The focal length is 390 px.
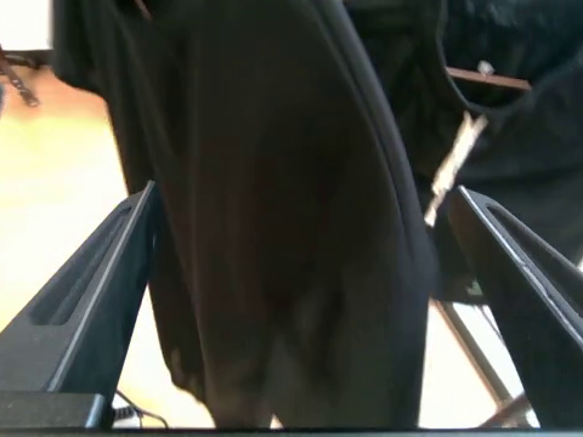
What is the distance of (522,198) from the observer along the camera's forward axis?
0.547 metres

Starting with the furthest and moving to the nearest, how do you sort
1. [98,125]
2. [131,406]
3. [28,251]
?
1. [98,125]
2. [28,251]
3. [131,406]

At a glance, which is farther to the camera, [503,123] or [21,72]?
[21,72]

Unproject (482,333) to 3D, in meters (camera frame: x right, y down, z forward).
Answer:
(0.596, 0.360, 1.248)

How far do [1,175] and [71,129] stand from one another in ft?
1.285

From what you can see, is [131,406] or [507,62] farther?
[131,406]

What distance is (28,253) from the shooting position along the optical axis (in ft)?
4.225

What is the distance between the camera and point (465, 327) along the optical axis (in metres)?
1.254

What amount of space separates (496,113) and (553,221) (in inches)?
8.86

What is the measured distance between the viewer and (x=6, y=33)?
79.49 inches

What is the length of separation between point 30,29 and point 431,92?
2.402m

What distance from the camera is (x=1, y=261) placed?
125.0 centimetres

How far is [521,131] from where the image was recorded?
1.574 feet

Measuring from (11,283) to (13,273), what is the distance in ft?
0.120

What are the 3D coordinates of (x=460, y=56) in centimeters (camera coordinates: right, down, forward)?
(20.1, -19.3, 47.5)

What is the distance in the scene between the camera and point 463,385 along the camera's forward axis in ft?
3.757

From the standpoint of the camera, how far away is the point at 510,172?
1.733 ft

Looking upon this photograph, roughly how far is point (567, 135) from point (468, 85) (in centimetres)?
13.3

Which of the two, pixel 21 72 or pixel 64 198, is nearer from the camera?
pixel 64 198

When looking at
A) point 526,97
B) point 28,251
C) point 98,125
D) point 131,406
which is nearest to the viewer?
point 526,97

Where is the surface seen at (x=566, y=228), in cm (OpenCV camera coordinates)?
(39.1, 1.5, 57.2)

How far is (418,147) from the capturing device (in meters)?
0.501
